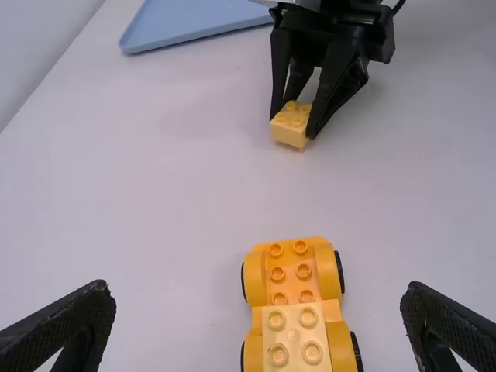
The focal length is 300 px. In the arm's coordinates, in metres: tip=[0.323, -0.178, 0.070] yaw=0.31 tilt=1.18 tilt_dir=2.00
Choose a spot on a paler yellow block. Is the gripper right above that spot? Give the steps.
Paler yellow block: pixel (294, 335)
Where the gripper would land: (296, 348)
Offset right in the picture: about 0.001 m
Offset up in the picture: about 0.005 m
Picture right, in the arm's axes = (cos(yaw), sin(yaw)) = (cos(0.31), sin(0.31)) = (0.952, 0.305)
Picture up, in the arm's axes = (-sin(yaw), cos(yaw)) = (-0.305, 0.952)
Move = offset right * picture right + offset up * picture up = 0.001 * (0.952, 0.305) + 0.005 * (-0.305, 0.952) = (-0.001, 0.005) m
Target = tip + move = (0.323, -0.178) + (-0.001, 0.005) = (0.322, -0.173) m
Length of the move = sqrt((-0.001)^2 + 0.005^2) = 0.005 m
Lined up (within 0.02 m)? 0.005 < 0.02, so yes
